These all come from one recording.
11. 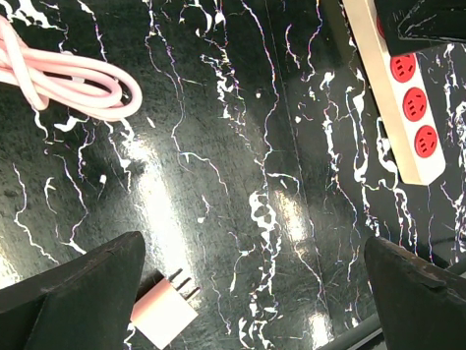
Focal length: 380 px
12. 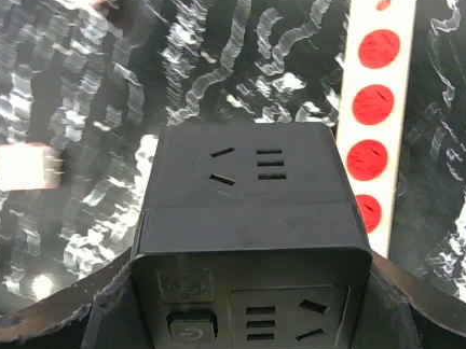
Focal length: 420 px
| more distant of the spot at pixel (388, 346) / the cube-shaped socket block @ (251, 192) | cube-shaped socket block @ (251, 192) |
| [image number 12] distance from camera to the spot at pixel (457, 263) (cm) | 34.2 |
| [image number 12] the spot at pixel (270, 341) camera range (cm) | 11.6 |
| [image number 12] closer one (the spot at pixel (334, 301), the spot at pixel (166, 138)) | spot at pixel (334, 301) |
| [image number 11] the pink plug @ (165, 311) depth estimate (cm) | 31.4 |
